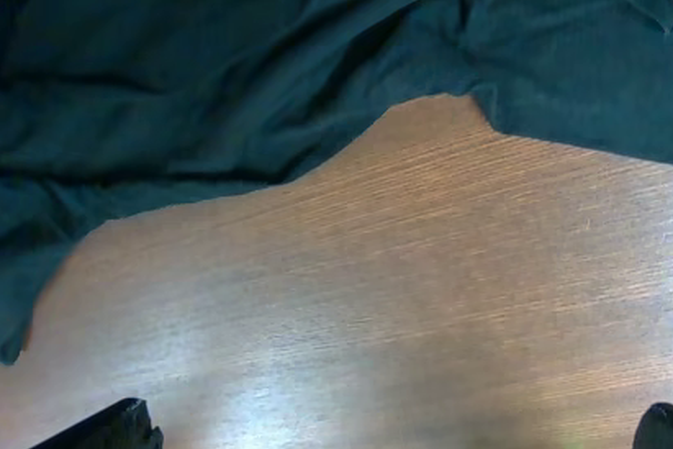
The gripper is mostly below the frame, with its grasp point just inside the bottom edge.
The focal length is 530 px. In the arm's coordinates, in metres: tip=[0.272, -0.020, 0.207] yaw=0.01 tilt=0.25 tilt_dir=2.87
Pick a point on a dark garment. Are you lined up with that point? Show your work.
Dark garment: pixel (121, 79)
Spot straight below the gripper: (492, 162)
Offset right in the picture ~ -0.225 m
Offset up in the picture ~ 0.041 m
Picture right, in the arm's axes = (cos(yaw), sin(yaw)) = (cos(0.01), sin(0.01)) = (1.000, 0.010)
Picture up, in the arm's axes = (-sin(yaw), cos(yaw)) = (-0.010, 1.000)
Move = offset right * picture right + offset up * picture up = -0.225 * (1.000, 0.010) + 0.041 * (-0.010, 1.000) = (-0.225, 0.039) m
Target = tip + move = (0.272, -0.020) + (-0.225, 0.039) = (0.047, 0.019) m
Distance to move = sqrt((-0.225)**2 + 0.039**2) = 0.228 m
Lined up (within 0.02 m)? 0.228 >= 0.02, so no
